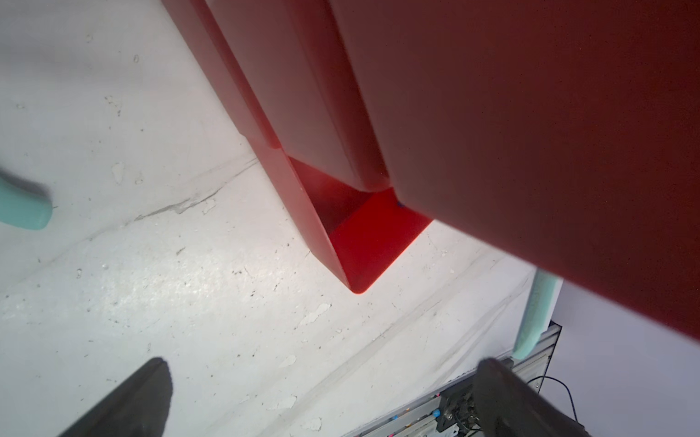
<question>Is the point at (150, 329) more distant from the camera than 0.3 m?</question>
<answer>no</answer>
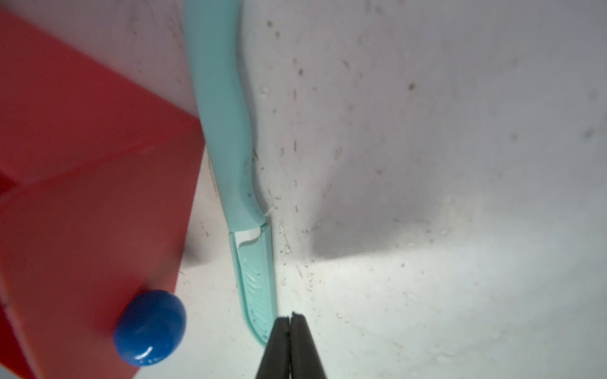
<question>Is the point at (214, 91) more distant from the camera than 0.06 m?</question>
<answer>yes</answer>
